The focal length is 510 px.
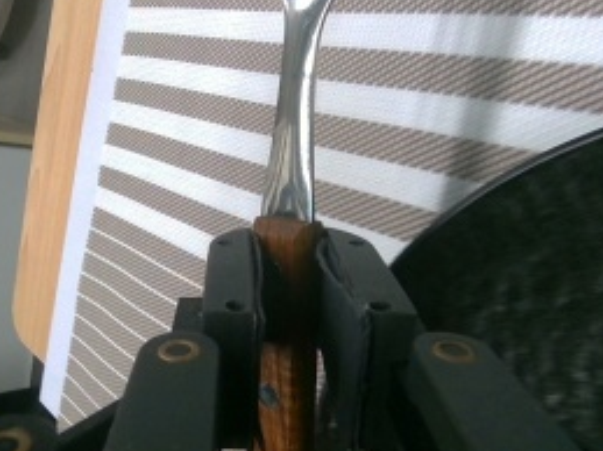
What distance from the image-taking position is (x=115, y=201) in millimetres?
248

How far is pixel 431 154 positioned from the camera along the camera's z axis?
0.517 ft

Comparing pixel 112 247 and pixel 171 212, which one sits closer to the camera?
pixel 171 212

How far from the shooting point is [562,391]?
126 millimetres

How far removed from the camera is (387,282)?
0.087 m

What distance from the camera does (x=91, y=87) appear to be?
0.261 metres

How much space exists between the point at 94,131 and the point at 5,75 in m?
1.720

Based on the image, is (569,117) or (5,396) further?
(5,396)

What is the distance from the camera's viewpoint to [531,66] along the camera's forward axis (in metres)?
0.143

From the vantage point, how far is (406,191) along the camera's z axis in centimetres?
16.2

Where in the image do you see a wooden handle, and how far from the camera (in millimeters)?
(285, 347), 95 millimeters

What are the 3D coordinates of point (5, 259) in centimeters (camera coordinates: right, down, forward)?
(-75.0, 8.5, 119.6)

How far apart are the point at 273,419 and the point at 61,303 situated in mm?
227

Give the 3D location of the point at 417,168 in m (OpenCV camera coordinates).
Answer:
(0.035, -0.017, 0.160)

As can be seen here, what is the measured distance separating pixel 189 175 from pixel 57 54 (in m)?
0.180

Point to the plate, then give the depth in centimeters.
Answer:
(580, 291), 12.2 centimeters

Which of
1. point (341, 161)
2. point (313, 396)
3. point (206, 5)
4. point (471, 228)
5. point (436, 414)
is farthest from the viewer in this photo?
point (206, 5)

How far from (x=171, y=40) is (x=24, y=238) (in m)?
0.210

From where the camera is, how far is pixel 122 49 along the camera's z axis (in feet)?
0.804
